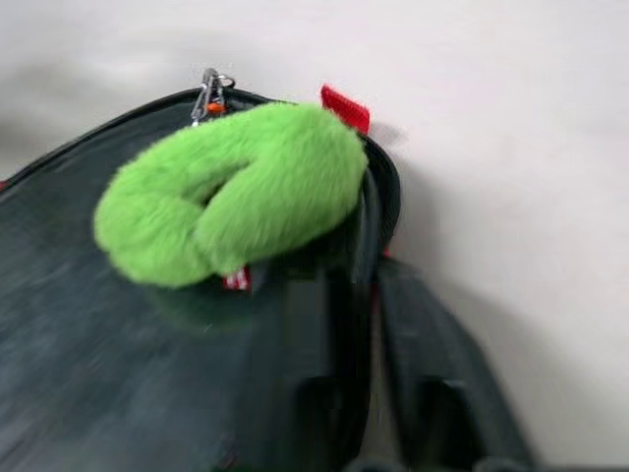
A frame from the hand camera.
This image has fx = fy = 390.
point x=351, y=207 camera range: 0.095 metres.
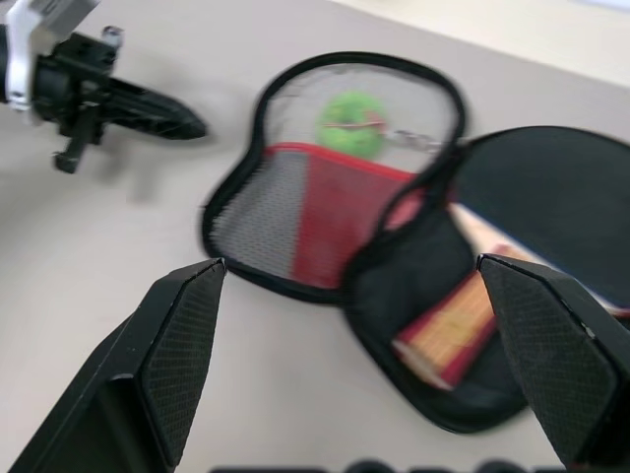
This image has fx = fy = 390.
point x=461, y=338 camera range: 0.215 metres.
